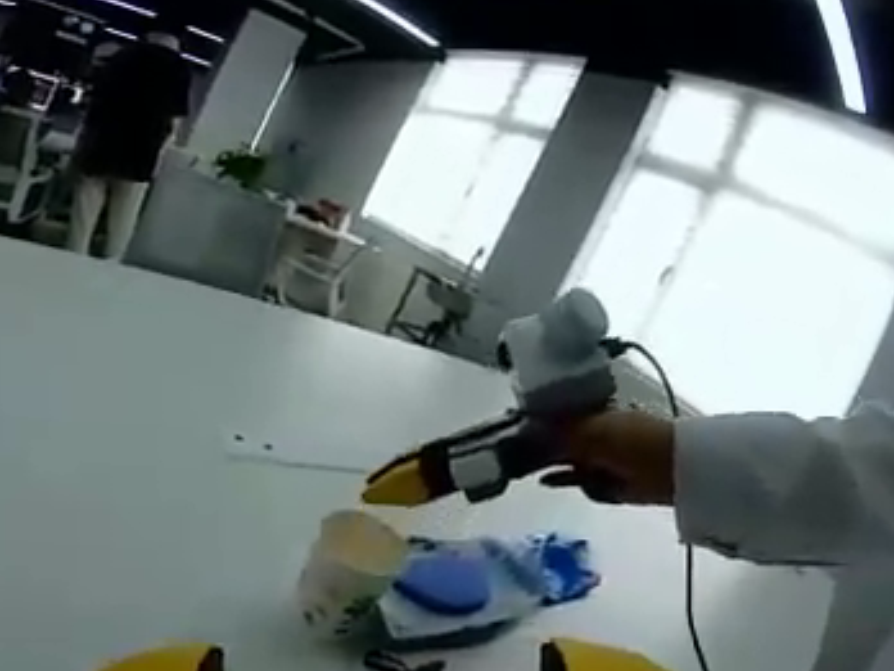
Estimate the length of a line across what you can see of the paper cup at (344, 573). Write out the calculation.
Real size ≈ 5.3 cm
Edges: (308, 556), (382, 592)
Apparent size = √((382 - 308)² + (592 - 556)²) = 82 px
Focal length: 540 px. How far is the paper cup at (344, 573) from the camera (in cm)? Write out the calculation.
Depth = focal length · real size / apparent size = 540 · 5.3 / 82 = 34.9 cm
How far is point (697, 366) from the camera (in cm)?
234.3
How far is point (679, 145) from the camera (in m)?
2.47
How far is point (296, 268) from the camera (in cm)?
286.0
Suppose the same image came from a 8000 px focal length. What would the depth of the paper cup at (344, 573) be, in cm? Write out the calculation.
Depth = focal length · real size / apparent size = 8000 · 5.3 / 82 = 517.1 cm
